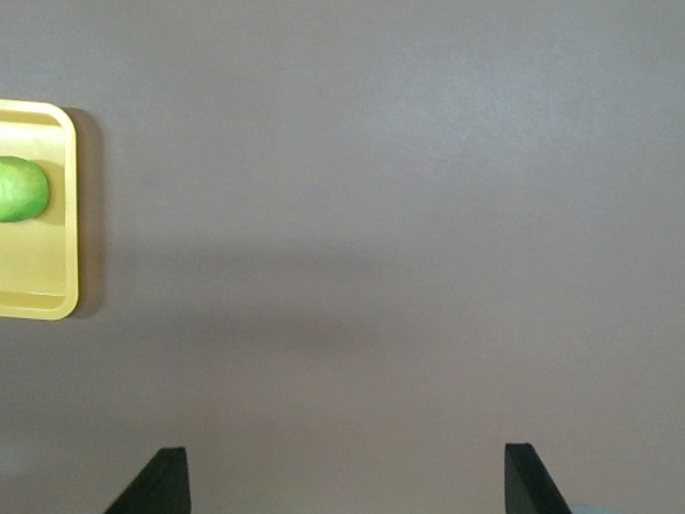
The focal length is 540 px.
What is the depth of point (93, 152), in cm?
65.9
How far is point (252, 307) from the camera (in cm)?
68.8
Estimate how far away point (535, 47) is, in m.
0.62
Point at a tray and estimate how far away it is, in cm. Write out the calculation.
Location: (10, 270)
Edge pixels: (6, 100), (6, 316)
Size in the image = 316 - 100 = 216 px
Real size ~ 26.2 cm
Distance from the camera = focal length * real size / size in the image = 540 * 26.2 / 216 = 65.5 cm
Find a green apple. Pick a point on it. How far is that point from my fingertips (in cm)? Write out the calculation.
Where the fingertips would meet: pixel (347, 454), depth ~ 16.4 cm
Green apple: pixel (7, 186), depth ~ 60.3 cm
Forward = object depth - fingertip depth = 60.3 - 16.4 = 43.9 cm
Right of the fingertips ~ -41.4 cm
Down from the fingertips ~ -14.2 cm
Total distance = sqrt(forward**2 + right**2 + down**2) = sqrt(43.9**2 + (-41.4)**2 + (-14.2)**2) = 62.0 cm
